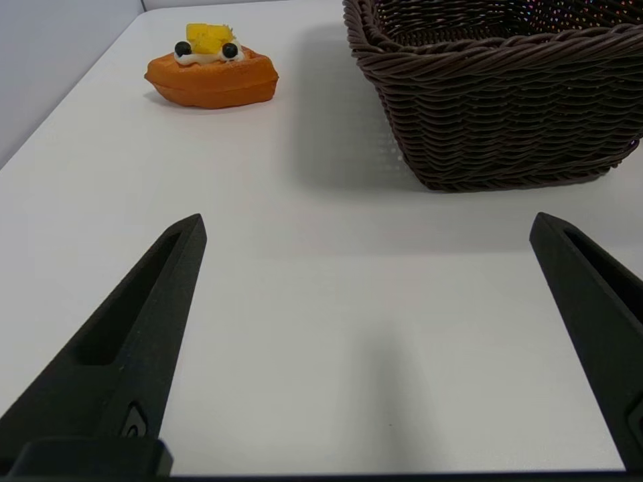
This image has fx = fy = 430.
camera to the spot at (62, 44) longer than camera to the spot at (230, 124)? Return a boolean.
true
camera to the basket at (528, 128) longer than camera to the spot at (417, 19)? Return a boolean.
false
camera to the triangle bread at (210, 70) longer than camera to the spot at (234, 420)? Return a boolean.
true
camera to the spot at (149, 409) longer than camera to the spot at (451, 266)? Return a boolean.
false
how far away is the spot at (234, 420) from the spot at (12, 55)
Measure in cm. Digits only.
36.5
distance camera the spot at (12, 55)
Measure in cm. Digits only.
36.6
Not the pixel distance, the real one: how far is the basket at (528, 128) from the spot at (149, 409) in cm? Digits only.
22.5
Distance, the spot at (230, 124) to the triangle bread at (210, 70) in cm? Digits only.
4.4
